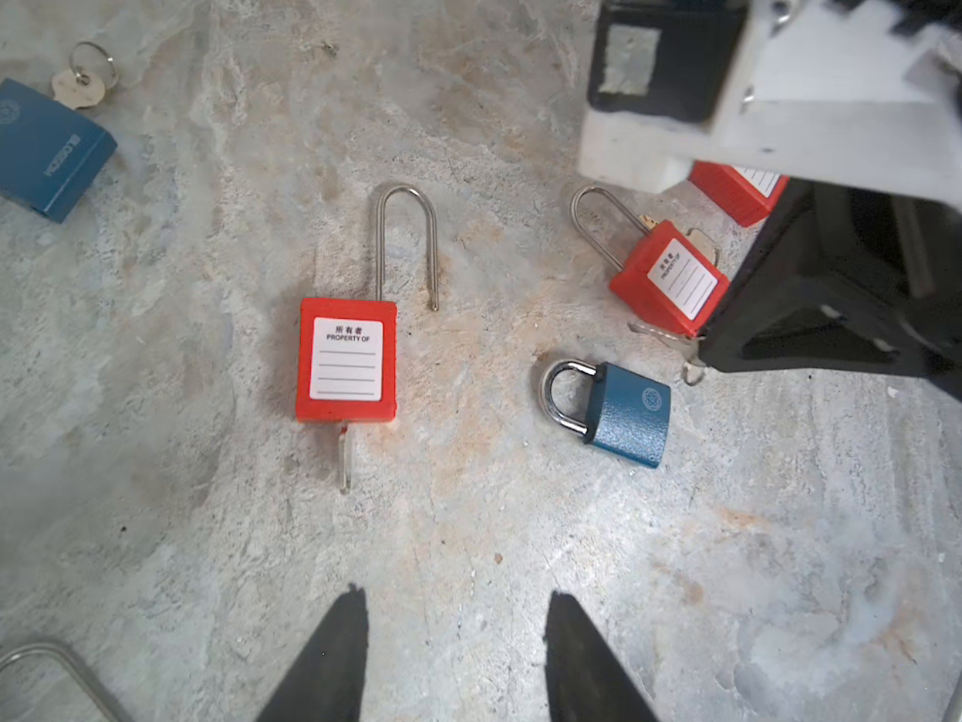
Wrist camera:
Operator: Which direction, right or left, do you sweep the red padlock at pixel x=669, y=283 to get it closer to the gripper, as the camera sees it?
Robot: left
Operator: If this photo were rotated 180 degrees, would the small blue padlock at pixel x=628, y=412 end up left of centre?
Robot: yes
